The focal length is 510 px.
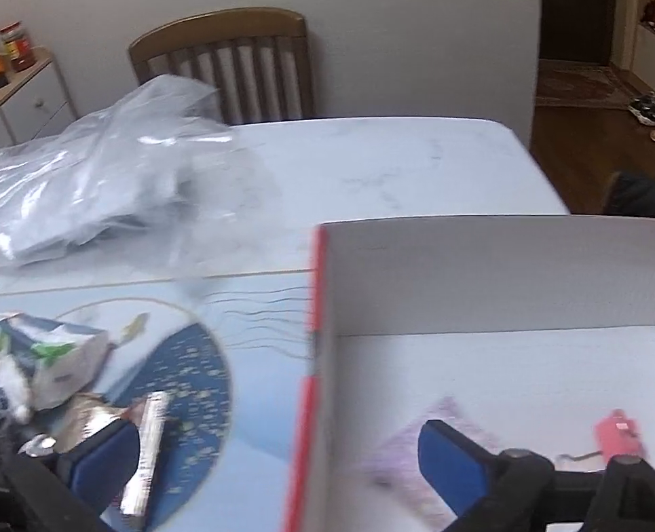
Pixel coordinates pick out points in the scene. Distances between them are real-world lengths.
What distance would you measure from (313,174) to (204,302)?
0.212 metres

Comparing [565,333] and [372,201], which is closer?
[565,333]

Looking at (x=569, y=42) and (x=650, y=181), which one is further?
(x=569, y=42)

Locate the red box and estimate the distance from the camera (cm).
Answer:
(306,442), 21.1 cm

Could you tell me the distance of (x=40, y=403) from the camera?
0.331 m

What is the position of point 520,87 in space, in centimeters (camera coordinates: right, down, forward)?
(53.3, -49.3, 125.5)

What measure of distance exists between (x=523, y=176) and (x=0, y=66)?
1.212m

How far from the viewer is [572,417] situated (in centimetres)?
31.2

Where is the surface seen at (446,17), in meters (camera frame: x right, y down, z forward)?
(0.308, -0.626, 1.139)

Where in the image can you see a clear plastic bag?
[75, 183]

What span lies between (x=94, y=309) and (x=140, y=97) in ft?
0.678

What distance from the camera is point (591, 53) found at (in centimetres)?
260.1

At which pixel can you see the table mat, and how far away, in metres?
(203, 380), 0.368 metres

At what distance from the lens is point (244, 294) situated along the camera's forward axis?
0.432 metres

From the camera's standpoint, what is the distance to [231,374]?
0.370m

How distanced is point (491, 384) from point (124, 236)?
1.206ft

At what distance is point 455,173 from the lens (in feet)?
1.774

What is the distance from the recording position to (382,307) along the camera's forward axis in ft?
1.186

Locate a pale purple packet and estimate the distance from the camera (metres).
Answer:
(400, 448), 0.274 metres

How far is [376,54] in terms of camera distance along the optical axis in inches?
47.77

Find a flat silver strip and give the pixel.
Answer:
(146, 452)

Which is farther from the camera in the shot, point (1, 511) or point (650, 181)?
point (650, 181)

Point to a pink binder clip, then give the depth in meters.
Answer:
(617, 435), 0.269 meters
